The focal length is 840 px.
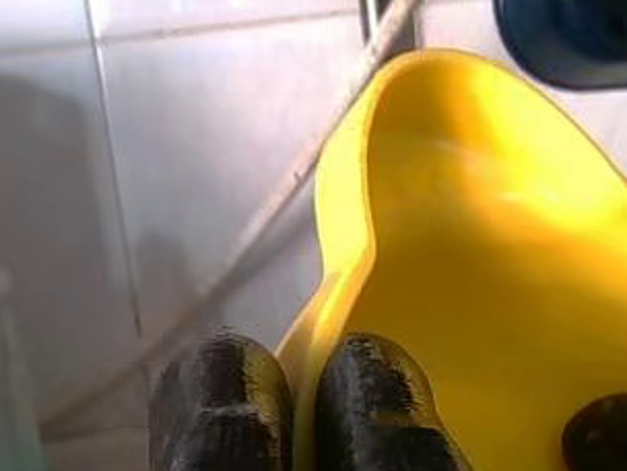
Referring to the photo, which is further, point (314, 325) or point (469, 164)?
point (469, 164)

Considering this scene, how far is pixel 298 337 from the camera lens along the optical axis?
4.26 inches

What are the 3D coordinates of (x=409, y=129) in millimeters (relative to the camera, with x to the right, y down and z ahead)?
(18, -20, 168)

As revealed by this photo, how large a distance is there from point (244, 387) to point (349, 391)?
11 millimetres

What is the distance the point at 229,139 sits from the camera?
51.3cm

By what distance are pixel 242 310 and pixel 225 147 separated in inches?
4.03

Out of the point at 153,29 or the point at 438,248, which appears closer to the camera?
the point at 438,248

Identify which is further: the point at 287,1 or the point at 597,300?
the point at 287,1

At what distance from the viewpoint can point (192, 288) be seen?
0.51 metres

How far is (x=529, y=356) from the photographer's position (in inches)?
6.88

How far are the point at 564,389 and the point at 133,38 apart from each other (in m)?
0.39

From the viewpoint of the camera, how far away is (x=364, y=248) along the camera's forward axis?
0.11 m

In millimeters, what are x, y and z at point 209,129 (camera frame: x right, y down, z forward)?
(-65, -64, 510)

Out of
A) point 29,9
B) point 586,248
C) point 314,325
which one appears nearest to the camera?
point 314,325

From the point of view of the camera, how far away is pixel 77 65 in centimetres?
49.1

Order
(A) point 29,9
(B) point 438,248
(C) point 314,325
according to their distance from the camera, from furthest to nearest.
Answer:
1. (A) point 29,9
2. (B) point 438,248
3. (C) point 314,325

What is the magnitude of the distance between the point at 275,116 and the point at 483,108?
0.35 metres

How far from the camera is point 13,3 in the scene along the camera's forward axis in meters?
0.48

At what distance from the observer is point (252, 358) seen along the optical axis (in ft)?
0.30

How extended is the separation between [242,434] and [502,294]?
11.5 centimetres

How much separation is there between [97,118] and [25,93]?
44 mm

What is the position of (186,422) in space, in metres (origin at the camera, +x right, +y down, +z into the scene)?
(-0.012, 0.017, 0.075)

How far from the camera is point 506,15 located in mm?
532
